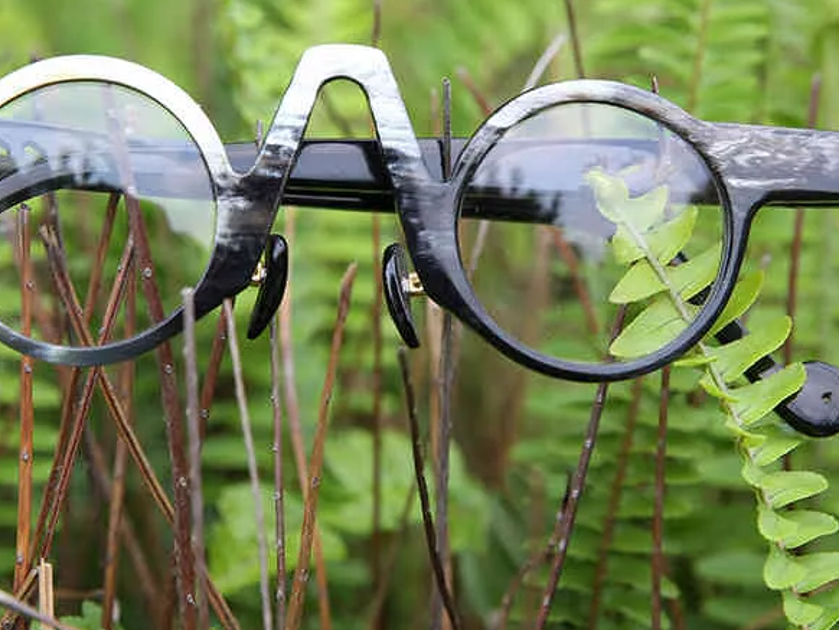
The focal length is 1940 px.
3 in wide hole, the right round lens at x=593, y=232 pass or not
Yes.
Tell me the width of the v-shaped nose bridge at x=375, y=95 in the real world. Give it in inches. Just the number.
0.8
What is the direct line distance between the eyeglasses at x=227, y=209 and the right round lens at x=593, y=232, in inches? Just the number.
2.1
